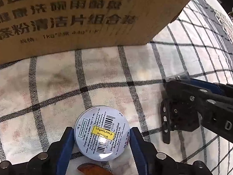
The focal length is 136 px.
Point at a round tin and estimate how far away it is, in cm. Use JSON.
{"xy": [101, 133], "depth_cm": 11.0}
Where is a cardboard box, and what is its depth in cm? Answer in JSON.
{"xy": [58, 1], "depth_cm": 6.8}
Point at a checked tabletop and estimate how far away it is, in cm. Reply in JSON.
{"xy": [14, 100], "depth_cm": 11.9}
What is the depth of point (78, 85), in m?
0.137
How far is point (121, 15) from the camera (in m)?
0.097
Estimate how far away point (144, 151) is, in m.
0.081
